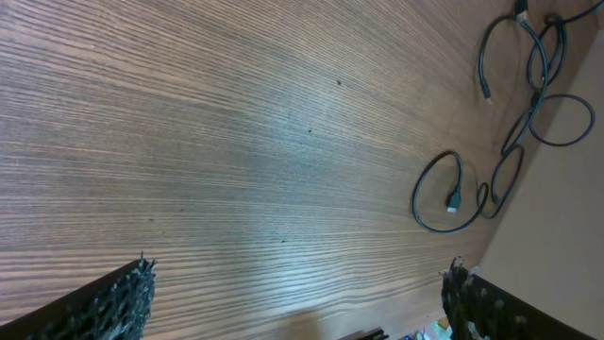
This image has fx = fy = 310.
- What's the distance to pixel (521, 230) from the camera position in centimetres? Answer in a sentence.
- The camera is 76.7 cm from pixel (521, 230).
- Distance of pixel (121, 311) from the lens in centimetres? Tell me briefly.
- Close to 8.0 cm.
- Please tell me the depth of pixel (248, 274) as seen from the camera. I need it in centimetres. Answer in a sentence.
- The camera is 32.8 cm from pixel (248, 274).
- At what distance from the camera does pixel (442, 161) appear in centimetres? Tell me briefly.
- 48.6 cm.
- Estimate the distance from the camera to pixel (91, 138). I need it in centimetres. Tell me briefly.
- 19.7 cm or so.
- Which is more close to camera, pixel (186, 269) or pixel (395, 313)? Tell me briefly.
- Pixel (186, 269).
